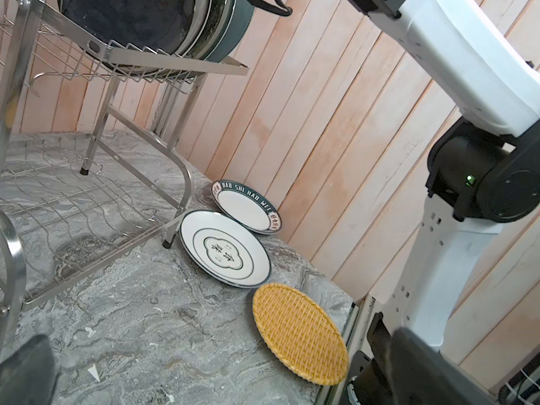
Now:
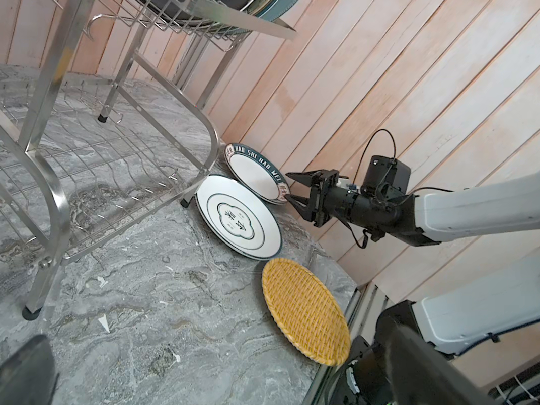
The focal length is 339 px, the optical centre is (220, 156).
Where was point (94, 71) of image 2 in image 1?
[73, 128]
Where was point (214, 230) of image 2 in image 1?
[201, 265]
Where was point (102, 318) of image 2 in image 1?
[92, 368]
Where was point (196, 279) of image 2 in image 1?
[186, 317]
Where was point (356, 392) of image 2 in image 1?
out of view
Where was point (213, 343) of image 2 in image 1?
[207, 378]
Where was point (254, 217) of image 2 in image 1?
[242, 247]
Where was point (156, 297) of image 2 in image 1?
[146, 340]
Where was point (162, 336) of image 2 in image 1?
[154, 378]
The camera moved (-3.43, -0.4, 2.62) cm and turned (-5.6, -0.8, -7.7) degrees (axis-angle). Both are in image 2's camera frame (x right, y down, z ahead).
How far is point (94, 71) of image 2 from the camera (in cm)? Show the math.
In image 1: (73, 128)
Lens distortion: small, but non-square pixels can throw off triangulation
Depth by eye ≈ 81.6 cm
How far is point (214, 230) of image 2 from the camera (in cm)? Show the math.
In image 1: (201, 265)
Lens distortion: small, but non-square pixels can throw off triangulation
Depth by eye ≈ 58.3 cm
